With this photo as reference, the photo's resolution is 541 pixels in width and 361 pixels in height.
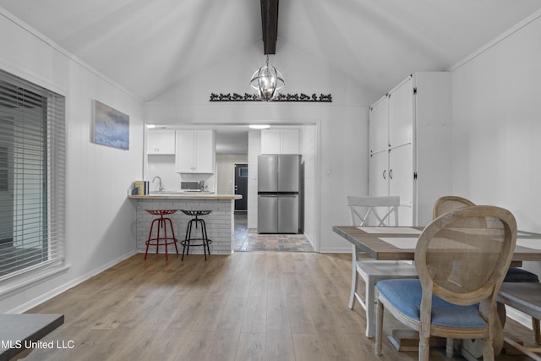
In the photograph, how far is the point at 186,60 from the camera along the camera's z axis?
170 inches

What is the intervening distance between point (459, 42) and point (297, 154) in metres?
4.06

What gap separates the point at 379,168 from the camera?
4359 millimetres

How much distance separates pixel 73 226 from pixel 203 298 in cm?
154

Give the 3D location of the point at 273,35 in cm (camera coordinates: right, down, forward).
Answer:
(4, -193, 414)

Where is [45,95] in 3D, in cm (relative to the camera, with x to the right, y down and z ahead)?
(-205, -78, 284)

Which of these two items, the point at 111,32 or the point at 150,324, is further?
the point at 111,32

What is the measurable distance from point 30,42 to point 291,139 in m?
4.86

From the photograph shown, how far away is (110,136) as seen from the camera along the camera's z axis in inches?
150

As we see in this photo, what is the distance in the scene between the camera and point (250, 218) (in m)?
7.29

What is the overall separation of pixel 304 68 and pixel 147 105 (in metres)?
2.48

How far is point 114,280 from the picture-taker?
10.9 feet

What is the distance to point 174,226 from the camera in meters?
4.68

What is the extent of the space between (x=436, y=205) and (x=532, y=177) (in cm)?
68

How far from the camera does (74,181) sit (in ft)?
10.4

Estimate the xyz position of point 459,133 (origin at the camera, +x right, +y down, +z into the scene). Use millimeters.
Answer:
(1932, -484, 3197)

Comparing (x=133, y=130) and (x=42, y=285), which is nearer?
(x=42, y=285)

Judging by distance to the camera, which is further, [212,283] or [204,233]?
[204,233]

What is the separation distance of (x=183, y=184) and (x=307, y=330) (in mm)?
5589

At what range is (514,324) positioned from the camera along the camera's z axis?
7.84 ft

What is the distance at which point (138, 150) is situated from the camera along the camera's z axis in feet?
15.3

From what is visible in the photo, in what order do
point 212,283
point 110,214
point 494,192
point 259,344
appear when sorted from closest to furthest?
1. point 259,344
2. point 494,192
3. point 212,283
4. point 110,214

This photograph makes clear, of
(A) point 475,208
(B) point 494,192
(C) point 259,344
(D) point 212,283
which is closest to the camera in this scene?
(A) point 475,208
